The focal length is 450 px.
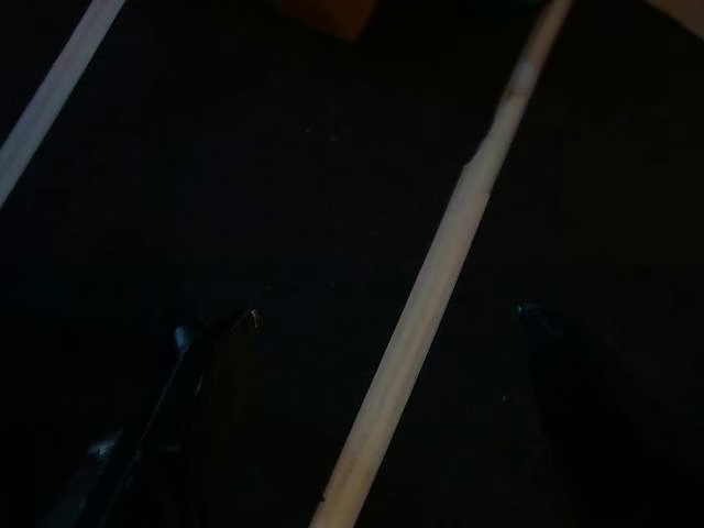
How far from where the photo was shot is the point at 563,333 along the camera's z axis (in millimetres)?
86

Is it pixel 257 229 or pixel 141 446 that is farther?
pixel 257 229

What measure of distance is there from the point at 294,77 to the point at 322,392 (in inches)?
9.09

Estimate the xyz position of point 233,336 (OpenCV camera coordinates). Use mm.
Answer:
(-24, 16, 90)

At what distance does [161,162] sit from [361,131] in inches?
5.76

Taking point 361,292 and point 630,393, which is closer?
point 630,393

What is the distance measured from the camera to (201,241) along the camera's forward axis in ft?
1.01

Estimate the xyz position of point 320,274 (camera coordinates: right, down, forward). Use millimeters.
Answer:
(-23, 11, 318)

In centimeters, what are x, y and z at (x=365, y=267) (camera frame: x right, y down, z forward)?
(1.0, 0.7, 32.4)

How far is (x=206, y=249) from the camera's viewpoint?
1.013 ft

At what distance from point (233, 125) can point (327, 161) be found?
72mm

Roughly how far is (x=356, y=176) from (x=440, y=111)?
86mm

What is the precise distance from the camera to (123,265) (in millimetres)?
299

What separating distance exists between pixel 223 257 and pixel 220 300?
30 millimetres

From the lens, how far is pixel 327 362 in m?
0.31

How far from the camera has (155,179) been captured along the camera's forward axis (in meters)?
0.31

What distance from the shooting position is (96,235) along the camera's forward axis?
0.30 m

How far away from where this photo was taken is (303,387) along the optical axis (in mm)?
300

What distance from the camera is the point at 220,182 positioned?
0.32m

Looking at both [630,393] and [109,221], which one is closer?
[630,393]

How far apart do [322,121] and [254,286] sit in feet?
0.44
